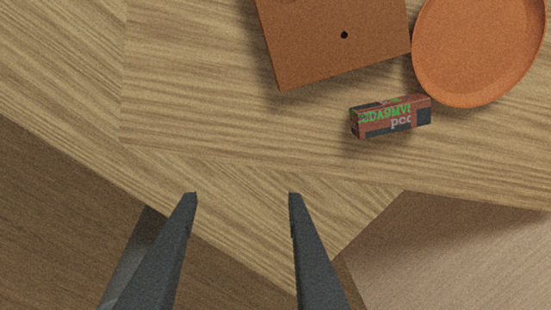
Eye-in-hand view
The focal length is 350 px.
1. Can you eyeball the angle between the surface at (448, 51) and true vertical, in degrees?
Roughly 90 degrees
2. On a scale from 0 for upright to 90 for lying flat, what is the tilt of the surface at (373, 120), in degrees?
Roughly 90 degrees
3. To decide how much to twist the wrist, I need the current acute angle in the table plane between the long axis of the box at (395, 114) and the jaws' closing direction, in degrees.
Roughly 12 degrees
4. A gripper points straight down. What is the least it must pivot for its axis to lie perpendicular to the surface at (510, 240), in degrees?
Roughly 90 degrees
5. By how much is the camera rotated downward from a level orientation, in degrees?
Roughly 68 degrees
